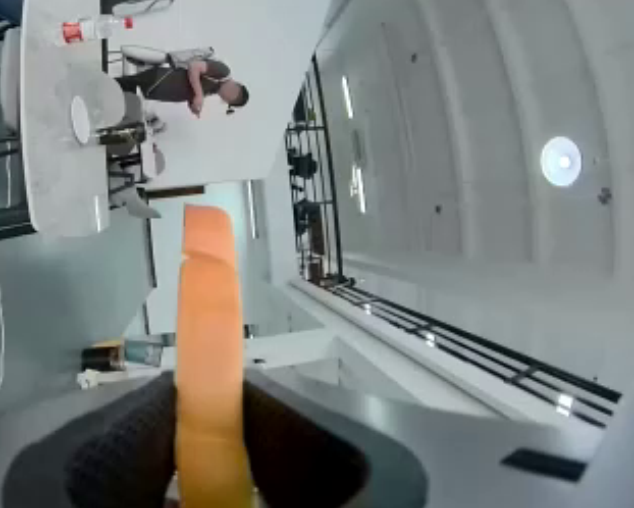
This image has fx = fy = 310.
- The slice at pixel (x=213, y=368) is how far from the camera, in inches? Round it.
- That's 4 in.
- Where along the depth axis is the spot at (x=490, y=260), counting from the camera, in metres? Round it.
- Looks like 3.06 m.
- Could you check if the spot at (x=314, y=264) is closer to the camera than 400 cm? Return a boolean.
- False
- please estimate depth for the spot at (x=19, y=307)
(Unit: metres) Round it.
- Roughly 1.21 m.
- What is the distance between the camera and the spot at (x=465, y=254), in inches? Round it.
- Close to 131 in.
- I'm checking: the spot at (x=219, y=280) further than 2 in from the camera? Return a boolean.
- True
